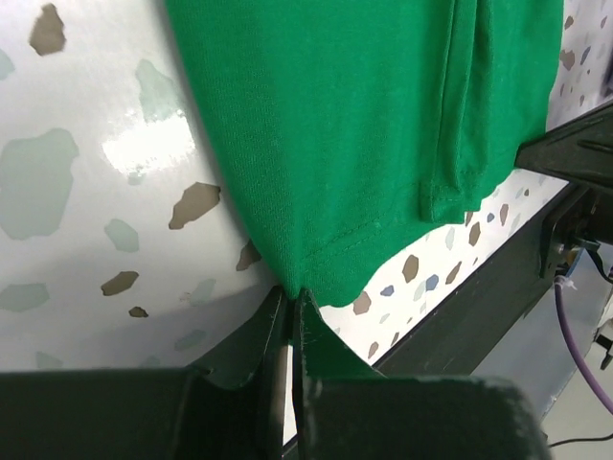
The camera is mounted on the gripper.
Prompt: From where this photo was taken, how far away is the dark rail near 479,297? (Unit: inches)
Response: 11.5 in

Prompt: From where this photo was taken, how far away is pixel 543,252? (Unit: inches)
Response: 13.9 in

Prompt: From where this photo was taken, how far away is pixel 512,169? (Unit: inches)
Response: 9.6 in

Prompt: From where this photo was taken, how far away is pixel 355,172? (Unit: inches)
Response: 5.9 in

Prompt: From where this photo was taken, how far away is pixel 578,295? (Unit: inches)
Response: 21.0 in

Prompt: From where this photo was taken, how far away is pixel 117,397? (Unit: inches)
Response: 1.3 in

